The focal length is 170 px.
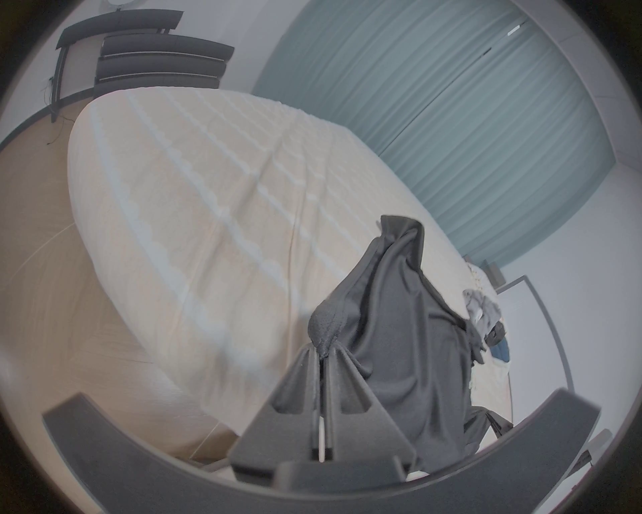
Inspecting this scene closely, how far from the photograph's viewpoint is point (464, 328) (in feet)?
1.132

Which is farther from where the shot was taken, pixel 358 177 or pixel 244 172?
pixel 358 177

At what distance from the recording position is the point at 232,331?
11.6 cm

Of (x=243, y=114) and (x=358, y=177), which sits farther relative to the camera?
(x=358, y=177)

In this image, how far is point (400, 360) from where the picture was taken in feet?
0.624

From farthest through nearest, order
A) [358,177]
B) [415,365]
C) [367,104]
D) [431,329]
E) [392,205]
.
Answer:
[367,104], [392,205], [358,177], [431,329], [415,365]

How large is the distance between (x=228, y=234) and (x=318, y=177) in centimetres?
22.6

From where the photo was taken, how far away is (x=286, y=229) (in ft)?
0.666

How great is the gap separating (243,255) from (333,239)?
0.132 metres

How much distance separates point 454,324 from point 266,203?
50.7cm

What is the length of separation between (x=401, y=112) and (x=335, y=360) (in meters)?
1.744

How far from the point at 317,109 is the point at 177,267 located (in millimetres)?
1886

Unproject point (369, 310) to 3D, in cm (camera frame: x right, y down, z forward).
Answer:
(5.9, 6.5, 20.0)

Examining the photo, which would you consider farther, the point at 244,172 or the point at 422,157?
the point at 422,157

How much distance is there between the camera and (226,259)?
14.1 centimetres

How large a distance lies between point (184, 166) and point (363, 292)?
0.878 feet

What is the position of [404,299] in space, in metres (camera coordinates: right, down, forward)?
(0.141, 0.073, 0.269)

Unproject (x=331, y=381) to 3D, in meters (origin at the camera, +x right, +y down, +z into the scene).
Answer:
(0.005, 0.052, 0.061)

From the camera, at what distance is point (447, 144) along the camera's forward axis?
3.518 feet

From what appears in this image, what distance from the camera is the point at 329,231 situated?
250 millimetres

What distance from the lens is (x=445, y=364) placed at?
252mm

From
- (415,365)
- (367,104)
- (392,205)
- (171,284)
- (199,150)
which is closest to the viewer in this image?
(171,284)

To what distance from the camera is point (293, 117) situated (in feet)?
1.623
